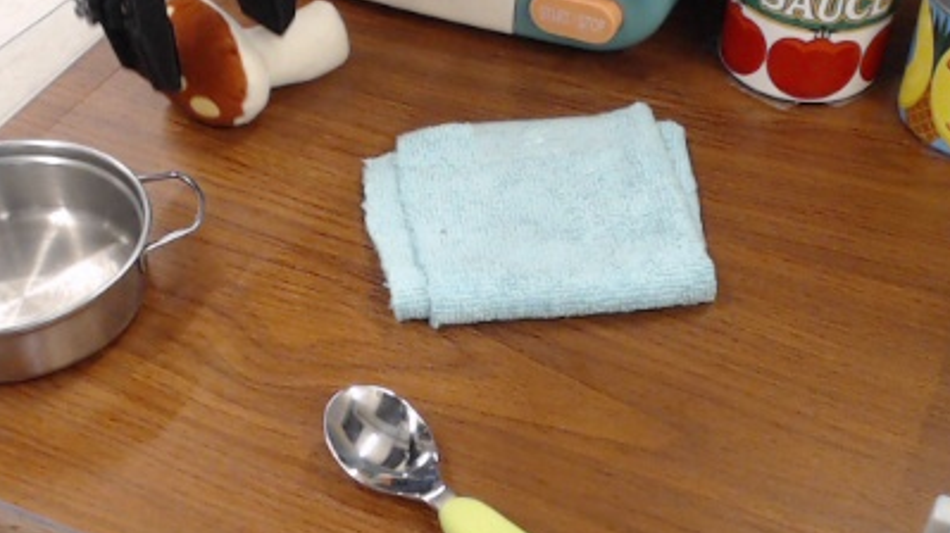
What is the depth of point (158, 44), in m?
0.520
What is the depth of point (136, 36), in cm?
51.2
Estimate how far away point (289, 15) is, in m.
0.565
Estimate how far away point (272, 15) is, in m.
0.567
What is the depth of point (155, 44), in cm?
51.9
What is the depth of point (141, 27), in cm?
51.0
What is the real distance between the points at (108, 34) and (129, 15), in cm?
3.0
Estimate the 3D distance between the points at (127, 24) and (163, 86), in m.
0.031
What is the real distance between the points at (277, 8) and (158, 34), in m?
0.061
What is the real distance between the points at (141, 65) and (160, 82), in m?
0.010
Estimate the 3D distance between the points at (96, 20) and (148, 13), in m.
0.018
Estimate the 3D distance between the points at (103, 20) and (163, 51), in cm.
2.5
